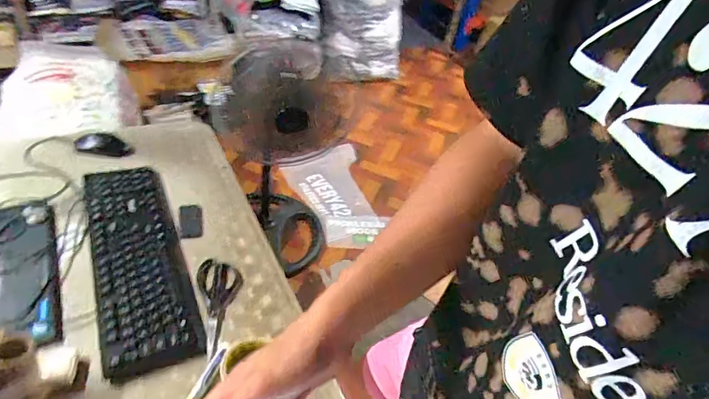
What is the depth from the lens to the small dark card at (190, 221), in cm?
84.5
